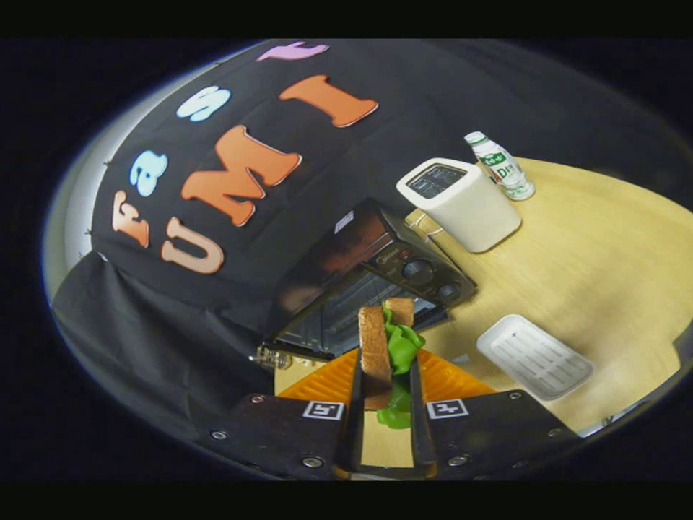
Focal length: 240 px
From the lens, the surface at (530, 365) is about 7 inches away.
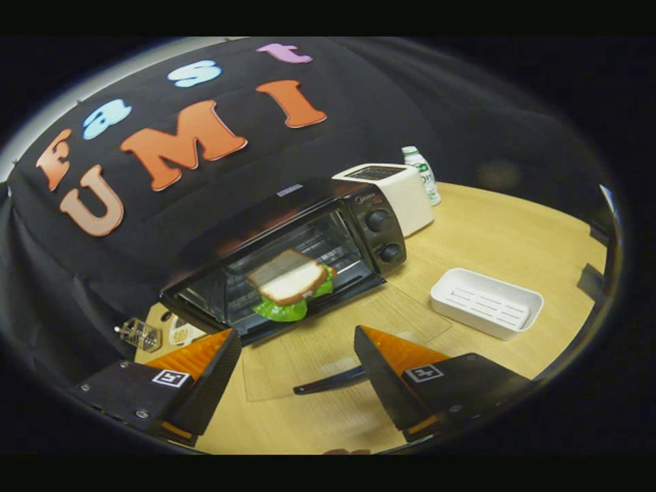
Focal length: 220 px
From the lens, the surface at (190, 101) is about 19 inches away.
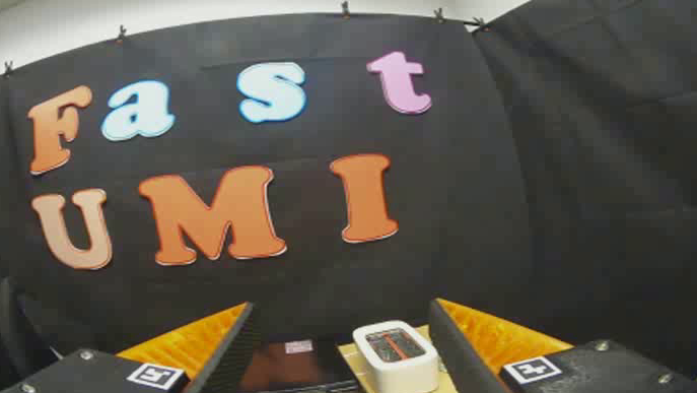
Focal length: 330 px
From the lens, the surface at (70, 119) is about 29 inches away.
